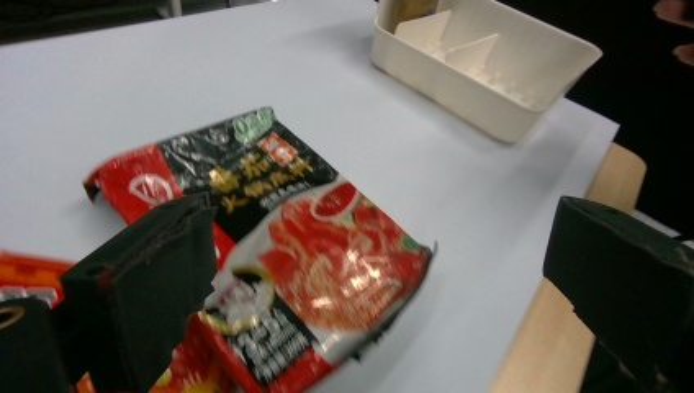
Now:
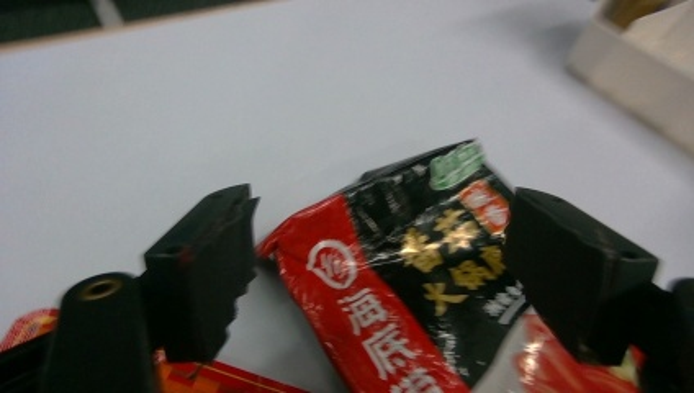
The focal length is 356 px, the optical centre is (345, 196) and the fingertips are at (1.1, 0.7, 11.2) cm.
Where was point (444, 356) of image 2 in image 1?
[225, 232]
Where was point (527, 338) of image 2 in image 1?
[281, 212]
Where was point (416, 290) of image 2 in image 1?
[216, 201]
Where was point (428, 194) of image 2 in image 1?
[232, 143]
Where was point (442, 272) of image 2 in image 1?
[238, 190]
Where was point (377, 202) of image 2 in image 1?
[188, 149]
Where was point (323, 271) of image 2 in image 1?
[142, 193]
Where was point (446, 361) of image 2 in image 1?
[225, 234]
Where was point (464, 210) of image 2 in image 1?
[261, 152]
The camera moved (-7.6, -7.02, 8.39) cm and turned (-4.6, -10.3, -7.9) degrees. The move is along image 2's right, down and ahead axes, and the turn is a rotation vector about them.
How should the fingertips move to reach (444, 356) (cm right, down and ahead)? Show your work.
Same point in image 1: (225, 232)
Lens distortion: small
With the camera's turn undone = (225, 232) rotated by (4.6, 10.3, 7.9) degrees = (291, 191)
Parallax in y = 191 - 356 = -165 px
Pixels from centre = 191 - 196 = -5 px
Depth = (focal length * move down - pixels from centre * move ahead) / parallax = (356 * (-7.02) - (-5) * 8.39) / (-165) = (-2499.12 - (-41.95)) / (-165) = -2457.17 / (-165) = 14.9 cm
Right of the camera = (x - centre x) * depth / focal length = (444 - 345) * 14.9 / 356 = 4.1 cm
Down from the camera = (y - centre y) * depth / focal length = (356 - 196) * 14.9 / 356 = 6.7 cm
From the fingertips = (right, down, depth) - fingertips = (4.1, 6.7, 14.9) - (1.1, 0.7, 11.2) = (3.0, 6.0, 3.7) cm
Between the fingers? no
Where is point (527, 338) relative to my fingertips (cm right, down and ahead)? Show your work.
Same point in image 1: (281, 212)
Lens distortion: small
With the camera's turn undone = (281, 212) rotated by (4.6, 10.3, 7.9) degrees = (346, 179)
Parallax in x = 346 - 527 = -181 px
Pixels from centre = 346 - 345 = 1 px
Depth = (focal length * move right - pixels from centre * move ahead) / parallax = (356 * (-7.6) - 1 * 8.39) / (-181) = (-2705.6 - 8.39) / (-181) = -2713.99 / (-181) = 15.0 cm
Right of the camera ~ 7.8 cm
Down from the camera ~ 6.1 cm
From the fingertips = (right, down, depth) - fingertips = (7.8, 6.1, 15.0) - (1.1, 0.7, 11.2) = (6.7, 5.4, 3.8) cm
Between the fingers? no
